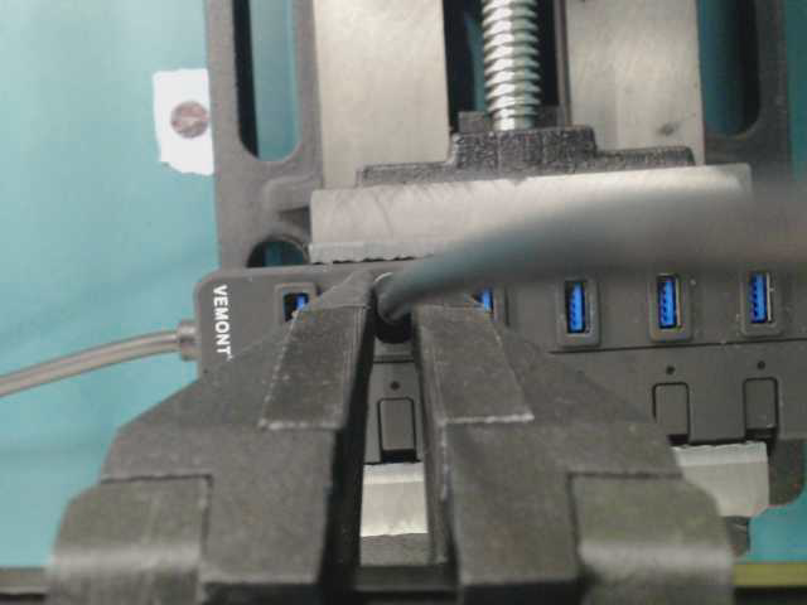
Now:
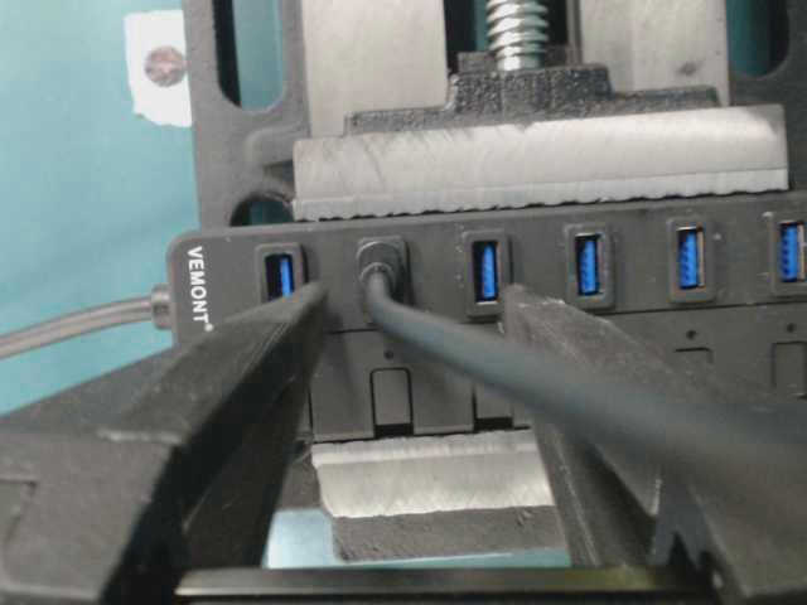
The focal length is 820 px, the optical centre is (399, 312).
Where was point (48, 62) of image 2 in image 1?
[82, 114]
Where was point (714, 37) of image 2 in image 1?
[690, 101]
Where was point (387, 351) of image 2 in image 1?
[393, 381]
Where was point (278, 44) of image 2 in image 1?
[293, 101]
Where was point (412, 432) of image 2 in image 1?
[415, 457]
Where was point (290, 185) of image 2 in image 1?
[305, 231]
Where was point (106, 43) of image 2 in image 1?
[136, 98]
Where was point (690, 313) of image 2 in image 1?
[669, 350]
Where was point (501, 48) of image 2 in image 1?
[498, 110]
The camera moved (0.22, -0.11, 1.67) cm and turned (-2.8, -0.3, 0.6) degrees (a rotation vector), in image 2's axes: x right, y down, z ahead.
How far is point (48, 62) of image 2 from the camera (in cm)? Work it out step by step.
Match in image 1: (82, 114)
Lens distortion: small
With the camera's turn undone = (82, 114) rotated by (2.8, 0.3, -0.6) degrees = (81, 75)
Shift in x = 81 - 48 = 33 px
Pixels from centre = 81 - 399 = -318 px
Depth = (focal length * move right - pixels from centre * move ahead) / shift = (820 * 0.22 - (-318) * 1.67) / 33 = (180.4 - (-531.06)) / 33 = 711.46 / 33 = 21.6 cm
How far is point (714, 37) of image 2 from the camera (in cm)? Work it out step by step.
Match in image 1: (690, 101)
Lens distortion: small
With the camera's turn undone = (690, 101) rotated by (2.8, 0.3, -0.6) degrees = (697, 54)
Shift in x = 697 - 714 = -17 px
Pixels from centre = 697 - 399 = 298 px
Depth = (focal length * move right - pixels from centre * move ahead) / shift = (820 * 0.22 - 298 * 1.67) / (-17) = (180.4 - 497.66) / (-17) = -317.26 / (-17) = 18.7 cm
